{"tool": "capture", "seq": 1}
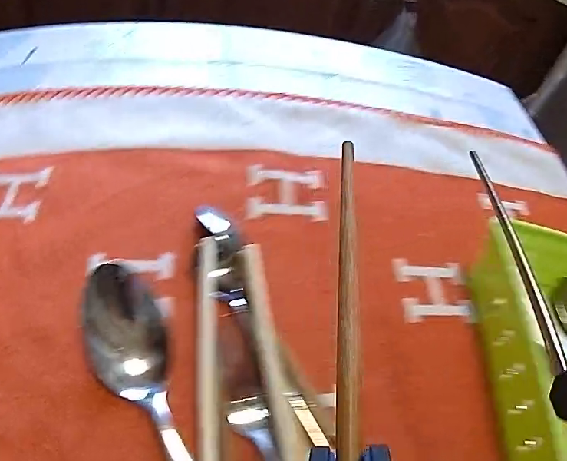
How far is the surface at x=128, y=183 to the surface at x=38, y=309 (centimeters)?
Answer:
The distance is about 9.6 centimetres.
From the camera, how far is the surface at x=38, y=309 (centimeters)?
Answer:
The camera is 21.4 centimetres from the surface at x=38, y=309.
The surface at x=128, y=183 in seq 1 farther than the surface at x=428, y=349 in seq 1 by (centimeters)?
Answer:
Depth difference is 3.8 centimetres.
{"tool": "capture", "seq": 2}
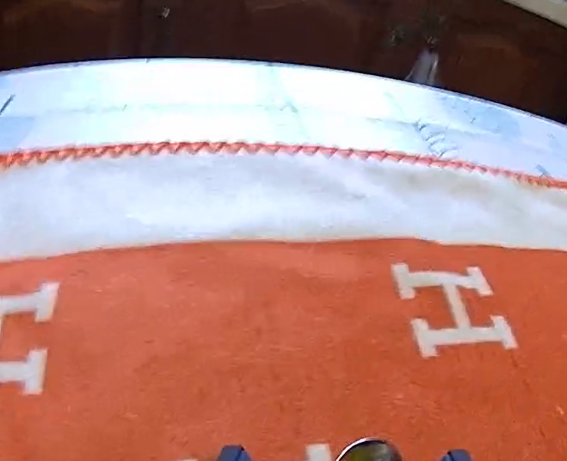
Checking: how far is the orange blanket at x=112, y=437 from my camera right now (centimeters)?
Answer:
I'd estimate 11.8 centimetres.
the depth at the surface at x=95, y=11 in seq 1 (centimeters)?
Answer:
71.4 centimetres from the camera.
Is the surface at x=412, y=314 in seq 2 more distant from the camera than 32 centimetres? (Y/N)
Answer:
N
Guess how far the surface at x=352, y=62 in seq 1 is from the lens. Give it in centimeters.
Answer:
Maybe 44.3 centimetres.
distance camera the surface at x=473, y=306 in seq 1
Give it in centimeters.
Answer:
Looks like 26.7 centimetres.
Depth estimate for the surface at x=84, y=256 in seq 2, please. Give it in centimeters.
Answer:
I'd estimate 16.8 centimetres.
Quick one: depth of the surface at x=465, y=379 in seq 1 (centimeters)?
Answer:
Estimated at 23.3 centimetres.
